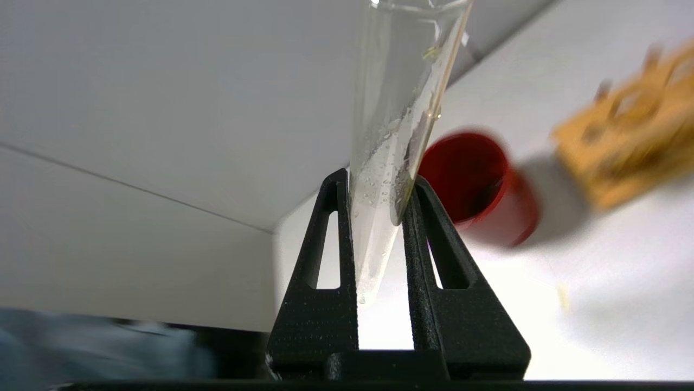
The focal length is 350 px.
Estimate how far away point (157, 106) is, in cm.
38.2
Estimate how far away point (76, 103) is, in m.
0.363
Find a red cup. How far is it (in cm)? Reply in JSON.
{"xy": [483, 190], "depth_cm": 33.6}
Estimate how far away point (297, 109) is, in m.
0.417
